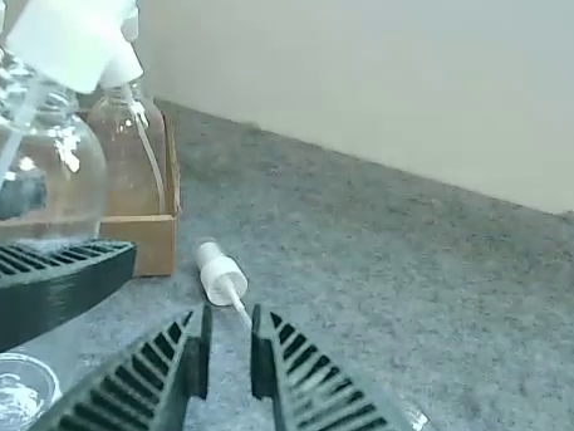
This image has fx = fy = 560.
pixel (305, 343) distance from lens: 11.2 centimetres.
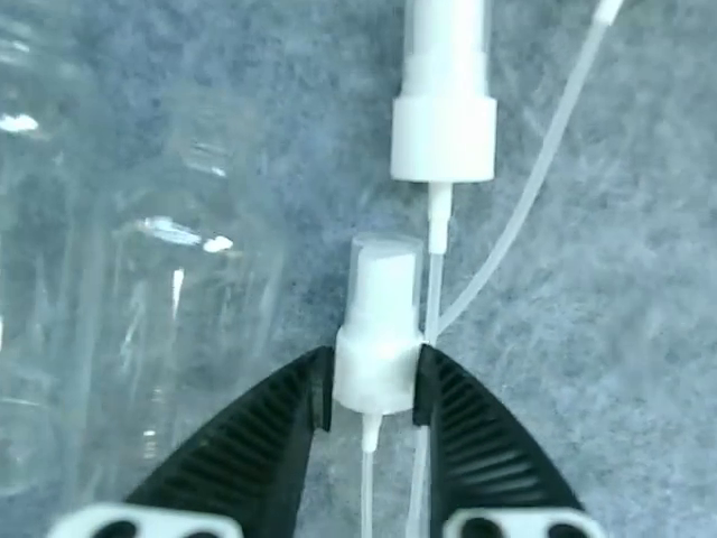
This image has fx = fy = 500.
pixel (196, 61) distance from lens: 12.0 centimetres.
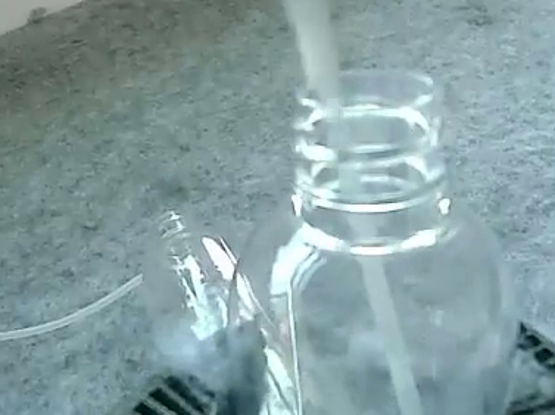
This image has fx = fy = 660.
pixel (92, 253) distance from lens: 27.6 centimetres.
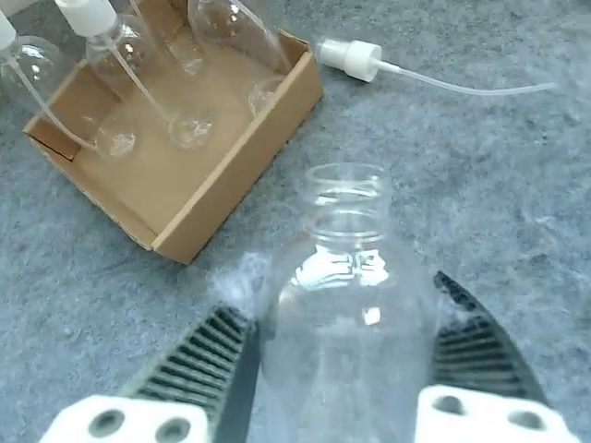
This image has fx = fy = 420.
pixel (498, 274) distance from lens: 22.1 centimetres.
